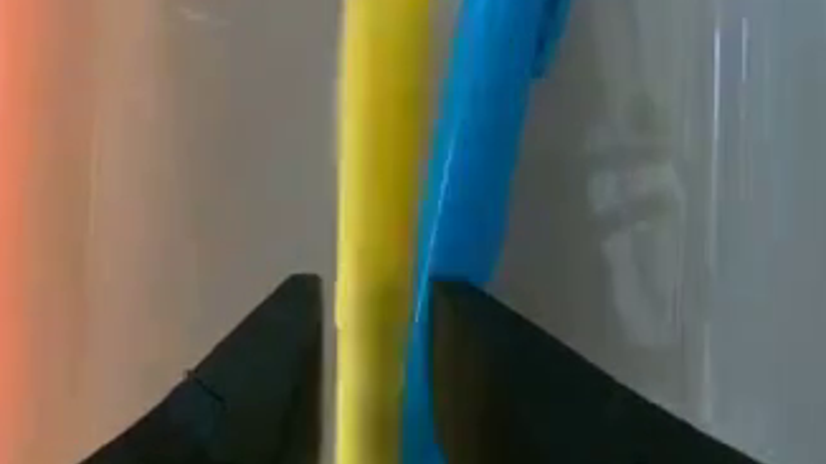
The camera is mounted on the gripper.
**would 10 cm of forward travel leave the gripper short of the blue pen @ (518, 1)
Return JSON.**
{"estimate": false}

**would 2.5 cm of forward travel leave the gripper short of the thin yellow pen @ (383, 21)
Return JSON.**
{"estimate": true}

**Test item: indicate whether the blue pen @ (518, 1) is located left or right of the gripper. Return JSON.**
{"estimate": "right"}

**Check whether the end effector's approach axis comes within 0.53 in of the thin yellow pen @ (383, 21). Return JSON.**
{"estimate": false}

